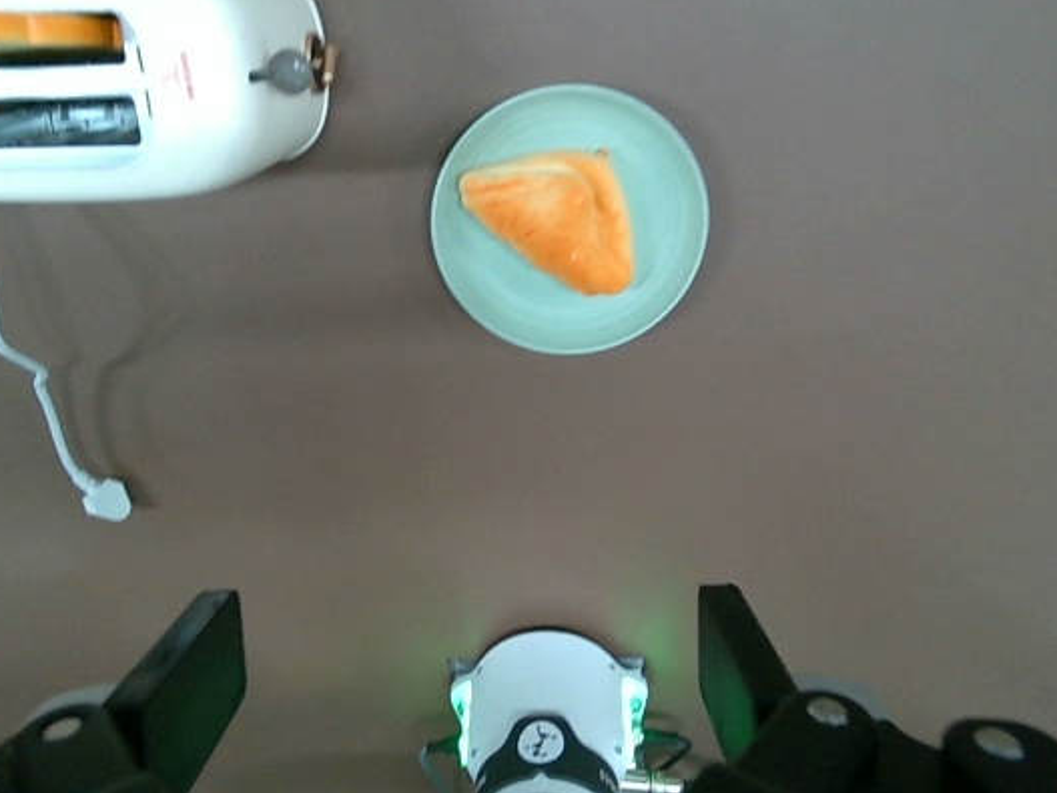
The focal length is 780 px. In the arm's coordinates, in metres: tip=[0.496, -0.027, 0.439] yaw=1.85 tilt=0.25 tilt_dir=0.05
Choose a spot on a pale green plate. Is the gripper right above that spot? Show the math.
Pale green plate: at (506, 294)
Going straight down, the gripper lands at: (546, 180)
Offset right in the picture ≈ -0.033 m
Offset up in the picture ≈ -0.094 m
Picture right, in the arm's axes = (cos(yaw), sin(yaw)) = (cos(1.85), sin(1.85)) = (-0.276, 0.961)
Picture up, in the arm's axes = (-sin(yaw), cos(yaw)) = (-0.961, -0.276)
Move = offset right * picture right + offset up * picture up = -0.033 * (-0.276, 0.961) + (-0.094) * (-0.961, -0.276) = (0.099, -0.006) m
Target = tip + move = (0.496, -0.027) + (0.099, -0.006) = (0.595, -0.033) m
Distance to move = sqrt(0.099^2 + (-0.006)^2) = 0.099 m
Lined up (within 0.02 m)? 0.099 >= 0.02, so no
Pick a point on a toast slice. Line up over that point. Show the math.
Toast slice: at (554, 203)
Going straight down, the gripper lands at: (546, 180)
Offset right in the picture ≈ 0.006 m
Offset up in the picture ≈ -0.015 m
Picture right, in the arm's axes = (cos(yaw), sin(yaw)) = (cos(1.85), sin(1.85)) = (-0.276, 0.961)
Picture up, in the arm's axes = (-sin(yaw), cos(yaw)) = (-0.961, -0.276)
Move = offset right * picture right + offset up * picture up = 0.006 * (-0.276, 0.961) + (-0.015) * (-0.961, -0.276) = (0.013, 0.010) m
Target = tip + move = (0.496, -0.027) + (0.013, 0.010) = (0.509, -0.017) m
Distance to move = sqrt(0.013^2 + 0.010^2) = 0.016 m
Already lined up (within 0.02 m)? 0.016 < 0.02, so yes
